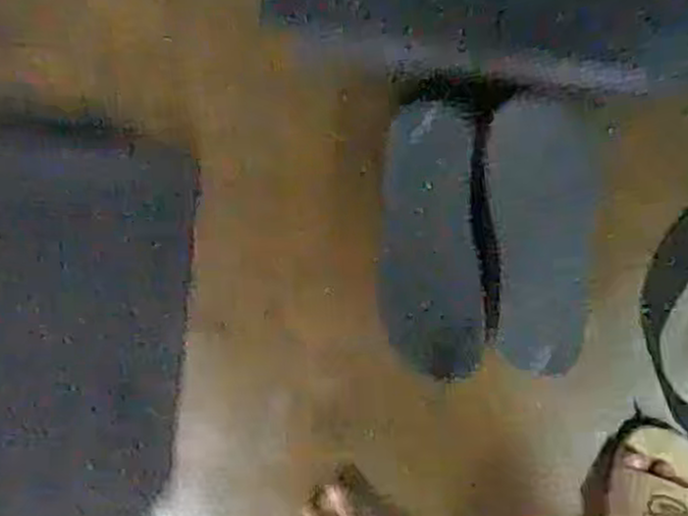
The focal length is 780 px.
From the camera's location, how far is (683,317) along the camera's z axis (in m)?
0.939

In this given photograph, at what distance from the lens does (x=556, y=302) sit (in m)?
0.928

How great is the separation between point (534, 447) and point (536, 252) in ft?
0.777

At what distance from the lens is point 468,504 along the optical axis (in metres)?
0.952

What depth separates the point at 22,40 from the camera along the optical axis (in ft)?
2.771

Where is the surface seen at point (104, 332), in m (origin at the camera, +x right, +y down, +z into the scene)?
(-0.287, 0.089, 0.924)

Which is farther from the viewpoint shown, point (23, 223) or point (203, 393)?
point (203, 393)

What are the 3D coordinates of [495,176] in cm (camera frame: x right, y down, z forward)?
(16.7, -9.1, 88.2)

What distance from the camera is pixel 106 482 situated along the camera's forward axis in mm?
937

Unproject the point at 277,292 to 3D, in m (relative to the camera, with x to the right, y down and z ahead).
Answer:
(-0.082, 0.043, 0.955)

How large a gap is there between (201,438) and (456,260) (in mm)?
395

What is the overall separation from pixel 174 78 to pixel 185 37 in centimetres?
4.9

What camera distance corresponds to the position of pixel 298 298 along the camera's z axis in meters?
0.950

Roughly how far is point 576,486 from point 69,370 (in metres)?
0.618

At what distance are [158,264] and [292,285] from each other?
0.539ft

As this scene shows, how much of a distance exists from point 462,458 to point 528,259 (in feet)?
0.824

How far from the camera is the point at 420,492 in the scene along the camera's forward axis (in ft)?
3.100

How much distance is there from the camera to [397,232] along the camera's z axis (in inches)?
36.06

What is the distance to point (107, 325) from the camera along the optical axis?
92.5cm
